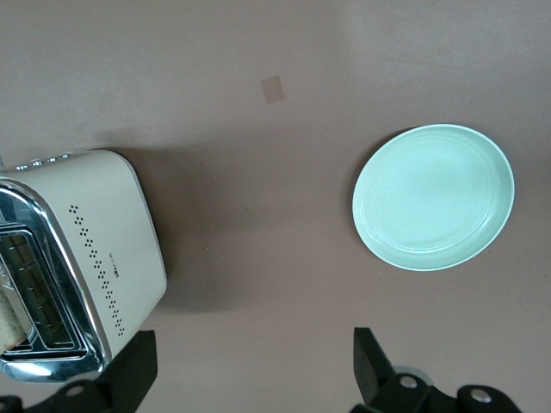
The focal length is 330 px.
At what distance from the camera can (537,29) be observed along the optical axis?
14.45 inches

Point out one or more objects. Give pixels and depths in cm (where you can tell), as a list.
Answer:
- toaster (104, 249): 37.9 cm
- mint-green plate (432, 196): 43.9 cm
- light-brown slice (9, 321)

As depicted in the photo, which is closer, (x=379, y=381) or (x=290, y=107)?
(x=379, y=381)

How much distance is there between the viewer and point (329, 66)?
402 mm

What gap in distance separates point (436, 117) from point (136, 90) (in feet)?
1.268

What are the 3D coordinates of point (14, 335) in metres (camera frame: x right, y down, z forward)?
(-0.288, 0.137, 0.361)

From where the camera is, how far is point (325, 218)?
0.472 metres

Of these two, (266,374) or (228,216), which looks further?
(266,374)

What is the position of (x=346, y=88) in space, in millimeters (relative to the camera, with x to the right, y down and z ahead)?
(84, -150, 409)

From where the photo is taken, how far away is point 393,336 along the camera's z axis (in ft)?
1.745

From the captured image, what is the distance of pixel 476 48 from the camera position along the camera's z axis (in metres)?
0.379

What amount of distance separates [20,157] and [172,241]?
25.5 cm

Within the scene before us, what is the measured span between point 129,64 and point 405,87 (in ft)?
1.146

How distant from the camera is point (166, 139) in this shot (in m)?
0.457

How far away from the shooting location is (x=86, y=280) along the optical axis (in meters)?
0.347

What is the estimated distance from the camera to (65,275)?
1.093ft

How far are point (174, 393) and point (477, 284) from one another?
0.567 meters
